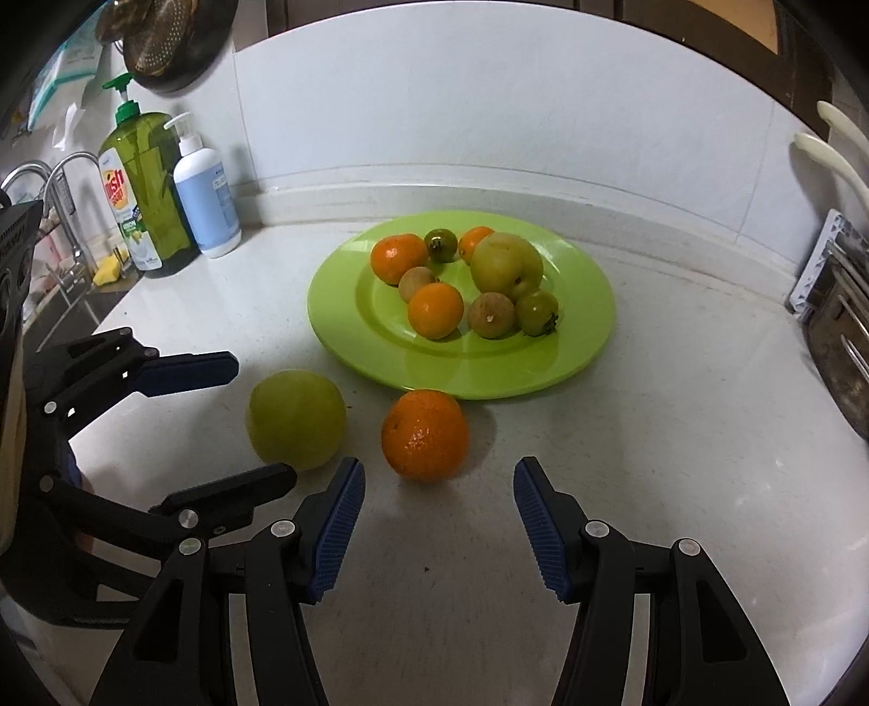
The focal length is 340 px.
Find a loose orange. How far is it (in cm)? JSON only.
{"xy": [425, 436], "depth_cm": 13.4}
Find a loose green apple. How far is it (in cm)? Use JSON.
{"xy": [296, 427], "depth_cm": 13.1}
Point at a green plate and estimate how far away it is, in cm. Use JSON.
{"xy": [348, 332], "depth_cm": 20.2}
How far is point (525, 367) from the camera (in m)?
0.180
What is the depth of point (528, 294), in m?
0.200
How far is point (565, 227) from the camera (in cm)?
30.5
